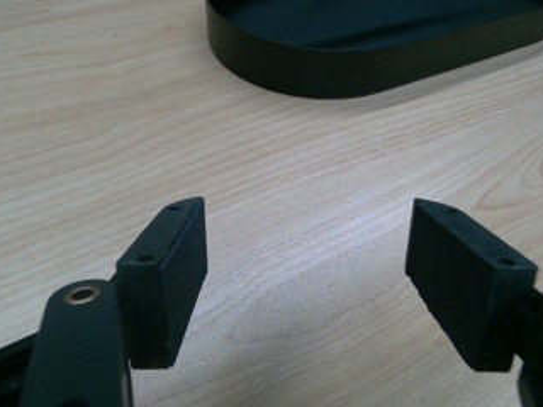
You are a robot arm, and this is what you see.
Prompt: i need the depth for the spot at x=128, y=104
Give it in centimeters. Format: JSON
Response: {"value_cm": 20.8}

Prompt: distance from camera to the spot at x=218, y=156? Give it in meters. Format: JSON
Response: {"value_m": 0.185}

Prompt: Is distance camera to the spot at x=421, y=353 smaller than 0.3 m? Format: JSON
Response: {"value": true}

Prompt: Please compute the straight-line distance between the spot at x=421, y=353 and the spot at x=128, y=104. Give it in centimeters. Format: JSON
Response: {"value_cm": 19.0}

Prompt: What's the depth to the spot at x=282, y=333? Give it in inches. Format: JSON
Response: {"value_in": 5.2}

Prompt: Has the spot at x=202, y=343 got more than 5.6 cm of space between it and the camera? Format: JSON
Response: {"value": true}

